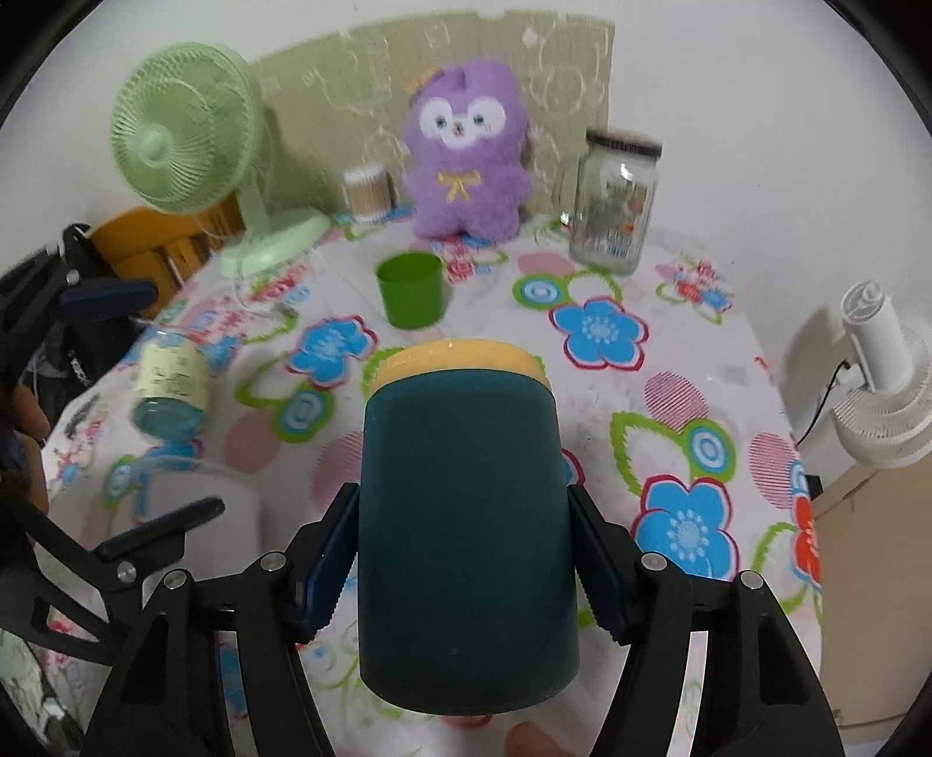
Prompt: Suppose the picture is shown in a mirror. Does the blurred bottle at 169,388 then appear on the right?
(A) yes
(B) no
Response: (A)

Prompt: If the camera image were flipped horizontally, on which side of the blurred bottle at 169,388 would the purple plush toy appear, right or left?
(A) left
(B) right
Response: (A)

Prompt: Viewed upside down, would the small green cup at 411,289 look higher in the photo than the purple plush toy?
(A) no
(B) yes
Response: (B)

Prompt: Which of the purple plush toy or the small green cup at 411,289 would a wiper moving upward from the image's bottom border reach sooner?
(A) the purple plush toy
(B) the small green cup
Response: (B)

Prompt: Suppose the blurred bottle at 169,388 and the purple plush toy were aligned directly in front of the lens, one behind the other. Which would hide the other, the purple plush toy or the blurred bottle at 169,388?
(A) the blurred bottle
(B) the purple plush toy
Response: (A)

